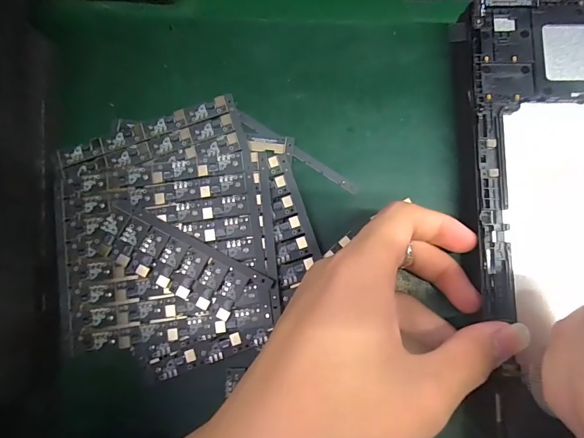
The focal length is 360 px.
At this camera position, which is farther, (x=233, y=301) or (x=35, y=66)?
(x=35, y=66)

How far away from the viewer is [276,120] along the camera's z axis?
0.22 meters

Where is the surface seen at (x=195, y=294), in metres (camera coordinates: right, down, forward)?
(-0.050, 0.040, 0.197)

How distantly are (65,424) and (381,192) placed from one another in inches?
8.21

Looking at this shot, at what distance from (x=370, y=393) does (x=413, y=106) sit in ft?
0.54

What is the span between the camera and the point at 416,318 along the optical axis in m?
0.18

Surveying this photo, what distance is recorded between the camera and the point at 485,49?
0.610ft

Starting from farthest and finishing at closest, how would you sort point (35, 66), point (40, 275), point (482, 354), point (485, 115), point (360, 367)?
point (35, 66)
point (40, 275)
point (485, 115)
point (482, 354)
point (360, 367)

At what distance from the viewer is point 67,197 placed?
21.6 cm

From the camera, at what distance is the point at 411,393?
12.4cm

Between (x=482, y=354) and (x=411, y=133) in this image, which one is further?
(x=411, y=133)

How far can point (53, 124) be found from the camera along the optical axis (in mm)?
230

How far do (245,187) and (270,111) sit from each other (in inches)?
2.07

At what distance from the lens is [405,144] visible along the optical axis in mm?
209

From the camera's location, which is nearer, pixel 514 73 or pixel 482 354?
pixel 482 354

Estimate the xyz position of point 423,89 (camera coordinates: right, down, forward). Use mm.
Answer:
(80, -79, 213)

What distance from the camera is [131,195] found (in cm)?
20.9

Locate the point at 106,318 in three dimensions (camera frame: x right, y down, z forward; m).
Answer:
(-0.097, 0.053, 0.202)

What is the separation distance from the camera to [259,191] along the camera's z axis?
0.20 meters

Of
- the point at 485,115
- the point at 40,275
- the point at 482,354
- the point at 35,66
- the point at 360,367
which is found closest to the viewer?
the point at 360,367

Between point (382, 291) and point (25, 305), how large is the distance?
0.17 m

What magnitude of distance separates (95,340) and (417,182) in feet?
0.64

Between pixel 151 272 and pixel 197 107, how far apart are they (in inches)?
3.89
